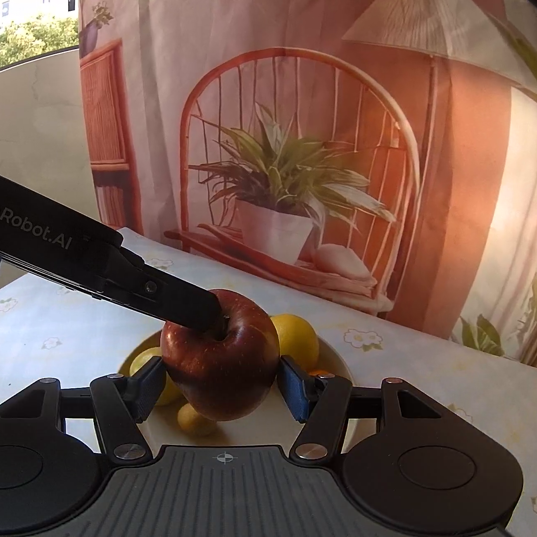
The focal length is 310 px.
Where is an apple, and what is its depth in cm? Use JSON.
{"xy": [222, 368], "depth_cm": 11.7}
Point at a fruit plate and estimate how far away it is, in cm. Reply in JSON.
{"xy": [271, 424], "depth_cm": 22.2}
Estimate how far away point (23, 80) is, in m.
0.628
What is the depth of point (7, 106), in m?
0.652
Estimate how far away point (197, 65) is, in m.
0.401
